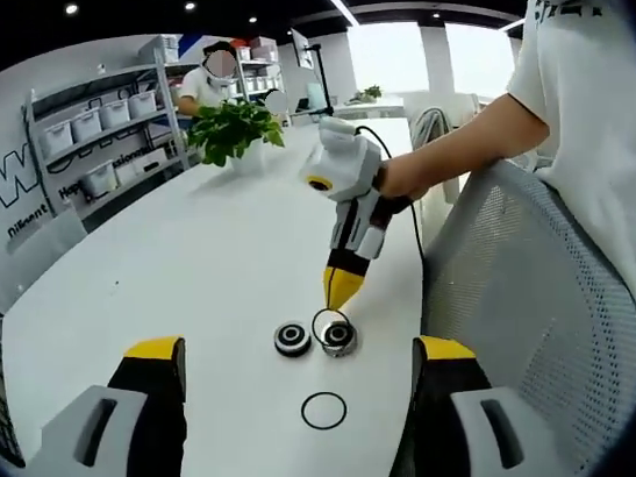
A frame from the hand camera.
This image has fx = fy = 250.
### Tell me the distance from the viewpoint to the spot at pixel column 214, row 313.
The camera is 33.2 cm from the spot at pixel column 214, row 313.

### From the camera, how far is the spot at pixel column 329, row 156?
Roughly 23.8 cm.

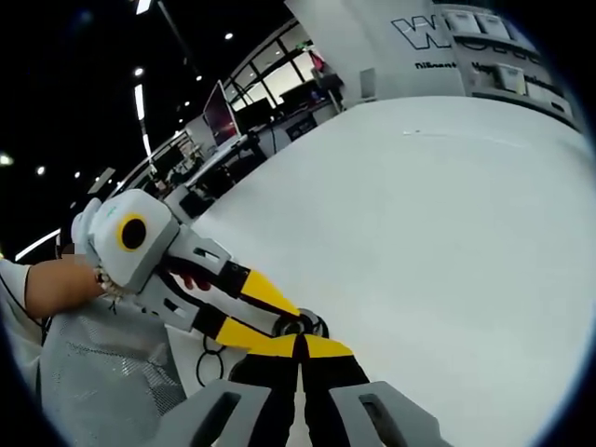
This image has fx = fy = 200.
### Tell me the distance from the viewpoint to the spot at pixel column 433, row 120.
The camera is 35.0 cm from the spot at pixel column 433, row 120.

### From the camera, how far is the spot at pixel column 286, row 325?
Roughly 14.0 cm.

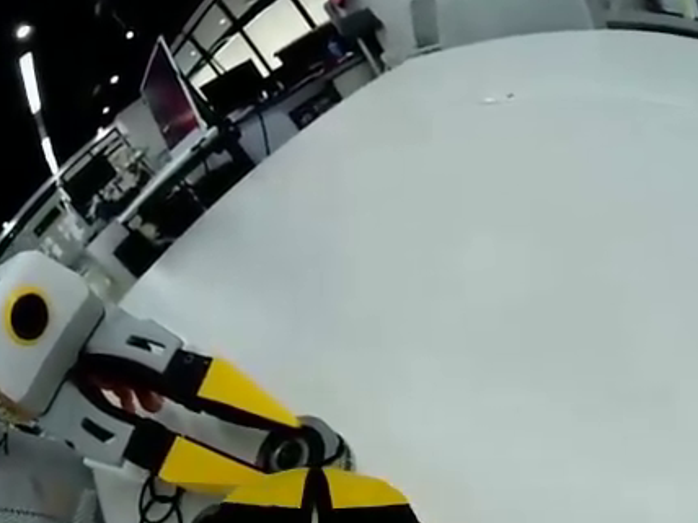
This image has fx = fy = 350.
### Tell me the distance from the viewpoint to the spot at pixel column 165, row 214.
The camera is 313.3 cm from the spot at pixel column 165, row 214.

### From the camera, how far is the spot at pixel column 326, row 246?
Roughly 28.6 cm.

